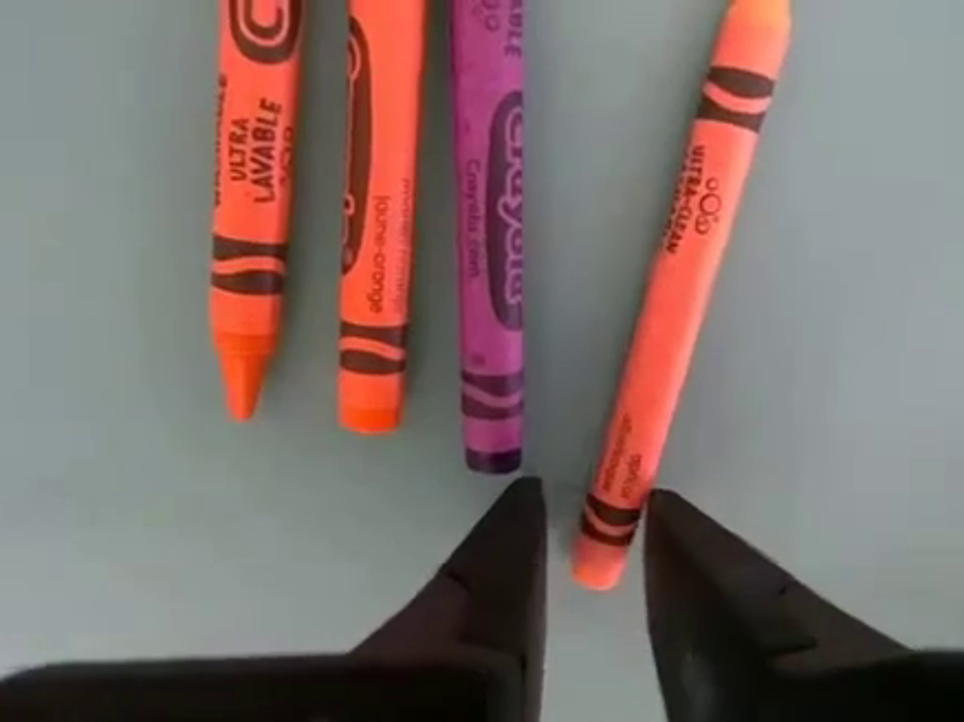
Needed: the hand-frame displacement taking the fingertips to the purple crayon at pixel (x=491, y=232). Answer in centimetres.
1.6 centimeters to the left, 4.4 centimeters up, 0.6 centimeters back
